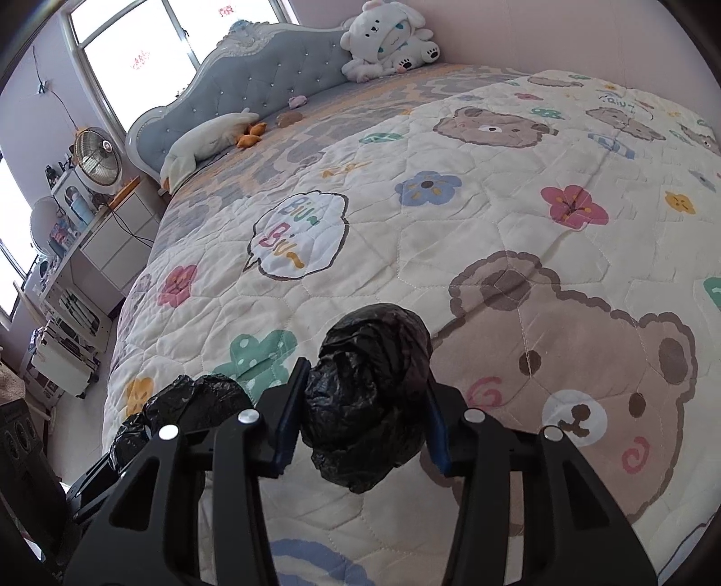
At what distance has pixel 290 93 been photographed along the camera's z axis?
1424 mm

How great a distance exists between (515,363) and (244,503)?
0.166 meters

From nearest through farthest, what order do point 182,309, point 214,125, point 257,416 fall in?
point 257,416, point 182,309, point 214,125

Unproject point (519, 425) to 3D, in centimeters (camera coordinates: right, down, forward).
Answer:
(9.2, 7.8, 13.0)

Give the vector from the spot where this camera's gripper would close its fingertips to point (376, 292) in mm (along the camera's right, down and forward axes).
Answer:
(10, -37, 103)

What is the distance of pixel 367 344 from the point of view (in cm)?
9.1

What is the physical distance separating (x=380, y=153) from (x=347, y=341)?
1.377 feet

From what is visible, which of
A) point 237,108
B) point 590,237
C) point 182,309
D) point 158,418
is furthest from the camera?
point 237,108

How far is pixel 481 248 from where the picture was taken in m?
0.225

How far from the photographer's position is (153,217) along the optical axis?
124.4 cm

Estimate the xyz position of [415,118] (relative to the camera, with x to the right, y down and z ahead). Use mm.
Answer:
(118, -386, 520)

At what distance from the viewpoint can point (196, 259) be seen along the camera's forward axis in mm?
369

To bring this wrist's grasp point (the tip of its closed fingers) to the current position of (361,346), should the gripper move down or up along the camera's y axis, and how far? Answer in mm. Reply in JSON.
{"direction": "up", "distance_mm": 19}

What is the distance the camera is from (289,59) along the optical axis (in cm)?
127.7

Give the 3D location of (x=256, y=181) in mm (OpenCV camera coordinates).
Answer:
(-259, -271, 605)

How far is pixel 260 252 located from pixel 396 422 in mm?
296

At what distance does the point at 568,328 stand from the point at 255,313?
10.83 inches

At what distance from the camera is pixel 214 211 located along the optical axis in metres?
0.564

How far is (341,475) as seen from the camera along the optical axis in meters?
0.090

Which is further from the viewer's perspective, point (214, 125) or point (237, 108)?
point (237, 108)

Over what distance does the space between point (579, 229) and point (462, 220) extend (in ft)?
0.408

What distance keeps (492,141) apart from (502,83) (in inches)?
25.13

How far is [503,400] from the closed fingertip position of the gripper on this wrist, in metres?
0.090

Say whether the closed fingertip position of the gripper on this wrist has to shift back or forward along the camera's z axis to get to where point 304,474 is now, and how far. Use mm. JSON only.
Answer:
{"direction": "forward", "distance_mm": 20}

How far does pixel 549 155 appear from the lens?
0.970 feet

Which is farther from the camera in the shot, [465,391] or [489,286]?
[489,286]

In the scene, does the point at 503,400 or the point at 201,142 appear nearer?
the point at 503,400
